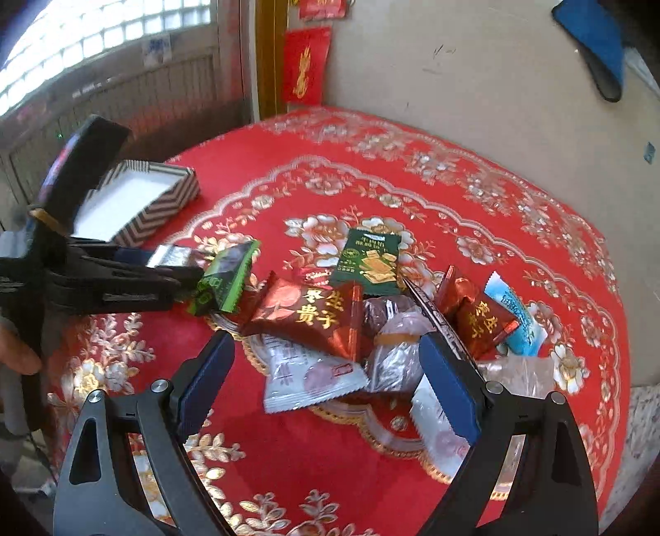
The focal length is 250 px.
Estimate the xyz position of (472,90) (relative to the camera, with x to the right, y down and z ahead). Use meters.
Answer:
(0.318, -0.391, 0.381)

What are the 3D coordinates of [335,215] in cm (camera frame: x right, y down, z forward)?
(0.9, -5.9, 27.4)

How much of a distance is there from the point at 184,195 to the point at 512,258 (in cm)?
40.9

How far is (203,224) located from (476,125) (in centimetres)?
57.3

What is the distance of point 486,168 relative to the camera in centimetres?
41.1

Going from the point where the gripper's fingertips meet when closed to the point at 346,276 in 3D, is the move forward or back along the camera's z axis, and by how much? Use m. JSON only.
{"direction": "forward", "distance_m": 0.062}

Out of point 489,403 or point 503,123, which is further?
point 503,123

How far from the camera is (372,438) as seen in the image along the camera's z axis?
0.14 meters

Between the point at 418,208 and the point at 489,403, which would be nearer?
the point at 489,403

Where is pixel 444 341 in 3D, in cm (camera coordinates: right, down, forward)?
(5.0, 3.0, 9.7)

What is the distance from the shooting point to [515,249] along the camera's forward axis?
258mm

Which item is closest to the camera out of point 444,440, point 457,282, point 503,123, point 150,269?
point 444,440

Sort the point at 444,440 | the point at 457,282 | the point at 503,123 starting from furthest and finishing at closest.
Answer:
1. the point at 503,123
2. the point at 457,282
3. the point at 444,440

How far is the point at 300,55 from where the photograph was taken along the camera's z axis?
1.791ft

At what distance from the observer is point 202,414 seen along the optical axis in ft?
0.24

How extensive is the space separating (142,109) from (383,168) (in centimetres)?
59.3

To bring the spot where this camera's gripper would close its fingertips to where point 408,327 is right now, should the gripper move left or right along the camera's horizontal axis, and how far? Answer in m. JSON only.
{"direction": "right", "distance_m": 0.049}

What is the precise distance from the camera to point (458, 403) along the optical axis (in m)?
0.07

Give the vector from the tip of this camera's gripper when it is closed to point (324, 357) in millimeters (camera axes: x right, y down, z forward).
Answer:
(-2, 17, 19)

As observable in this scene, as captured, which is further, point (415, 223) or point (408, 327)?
point (415, 223)

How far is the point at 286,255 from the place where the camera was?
234 mm

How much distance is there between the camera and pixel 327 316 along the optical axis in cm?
14.2

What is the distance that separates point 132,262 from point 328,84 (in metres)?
0.68

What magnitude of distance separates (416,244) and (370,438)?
190mm

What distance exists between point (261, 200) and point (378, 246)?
15.2cm

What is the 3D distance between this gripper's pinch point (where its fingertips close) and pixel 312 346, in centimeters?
1.7

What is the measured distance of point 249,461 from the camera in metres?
0.12
